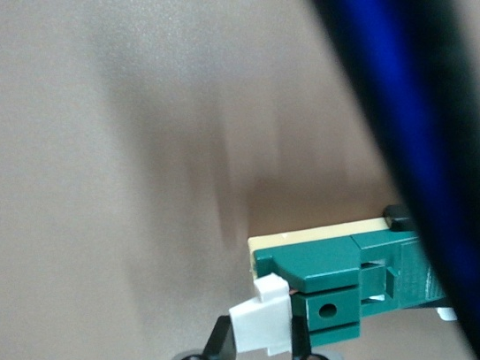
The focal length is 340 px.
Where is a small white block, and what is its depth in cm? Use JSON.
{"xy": [261, 316], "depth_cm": 14.9}
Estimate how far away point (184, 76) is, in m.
0.16
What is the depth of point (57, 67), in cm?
14.6
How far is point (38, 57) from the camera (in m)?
0.14
